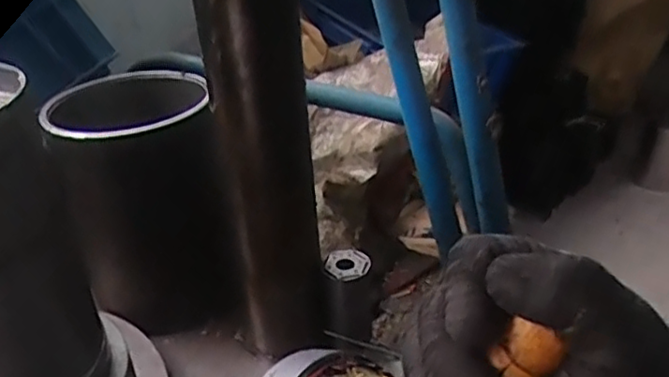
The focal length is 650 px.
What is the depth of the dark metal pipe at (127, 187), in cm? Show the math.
Edge pixels: (117, 75), (164, 335)
True size ~ 22.5 cm
Size in pixels = sqrt((164 - 117)**2 + (335 - 75)**2) = 264 px
Distance = focal length * true size / size in pixels = 650 * 22.5 / 264 = 55.4 cm
